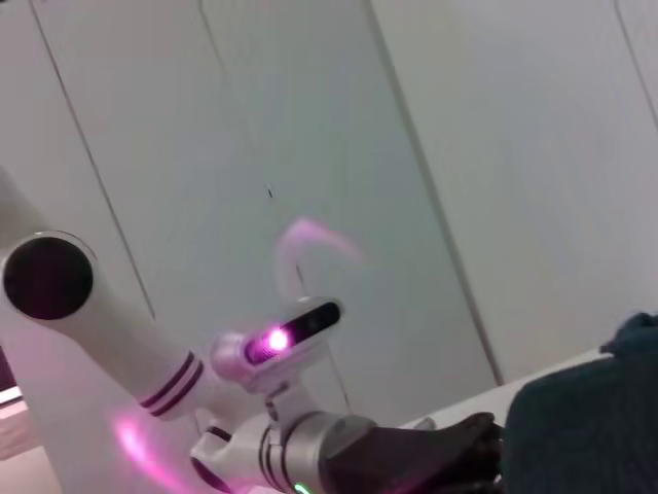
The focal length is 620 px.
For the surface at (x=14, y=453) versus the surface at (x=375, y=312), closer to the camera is the surface at (x=375, y=312).
